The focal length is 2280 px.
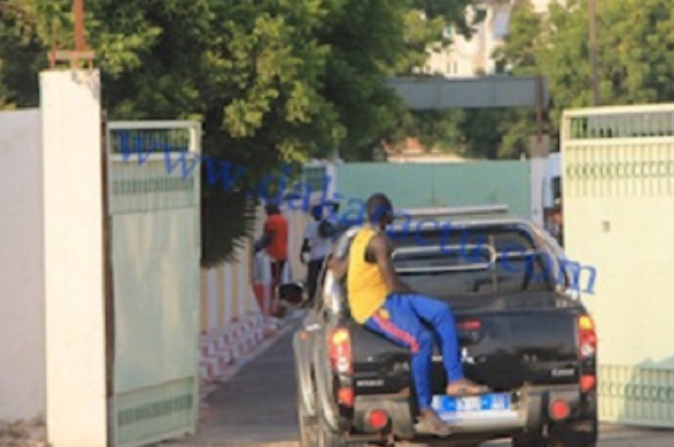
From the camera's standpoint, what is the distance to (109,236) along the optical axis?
56.8 feet

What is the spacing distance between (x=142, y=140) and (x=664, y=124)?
426 centimetres

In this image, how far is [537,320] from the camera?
45.5 ft

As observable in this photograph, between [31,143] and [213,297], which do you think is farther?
[213,297]

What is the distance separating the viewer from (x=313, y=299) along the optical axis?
1691 cm

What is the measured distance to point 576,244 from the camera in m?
19.5

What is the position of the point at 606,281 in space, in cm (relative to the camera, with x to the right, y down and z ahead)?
(227, 49, 1922)

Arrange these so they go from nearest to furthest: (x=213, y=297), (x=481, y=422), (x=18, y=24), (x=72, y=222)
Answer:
1. (x=481, y=422)
2. (x=72, y=222)
3. (x=18, y=24)
4. (x=213, y=297)

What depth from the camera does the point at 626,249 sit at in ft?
62.3

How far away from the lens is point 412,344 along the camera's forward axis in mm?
13782

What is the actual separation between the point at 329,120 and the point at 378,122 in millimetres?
1307

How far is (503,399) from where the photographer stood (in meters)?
13.9

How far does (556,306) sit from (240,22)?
33.5 ft

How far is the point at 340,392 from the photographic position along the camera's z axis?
1381 cm

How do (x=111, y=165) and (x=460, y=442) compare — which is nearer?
(x=460, y=442)

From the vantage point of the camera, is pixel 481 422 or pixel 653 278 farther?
pixel 653 278

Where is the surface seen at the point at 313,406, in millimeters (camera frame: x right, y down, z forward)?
(-158, 1250, 15620)

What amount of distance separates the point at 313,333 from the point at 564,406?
2.31m

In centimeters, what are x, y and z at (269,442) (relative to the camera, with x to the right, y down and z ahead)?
(-55, 178, 1868)

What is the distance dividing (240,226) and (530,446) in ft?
36.8

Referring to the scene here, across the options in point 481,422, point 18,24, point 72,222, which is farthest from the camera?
point 18,24

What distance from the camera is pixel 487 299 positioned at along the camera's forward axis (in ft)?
48.5

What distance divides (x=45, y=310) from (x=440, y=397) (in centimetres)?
442
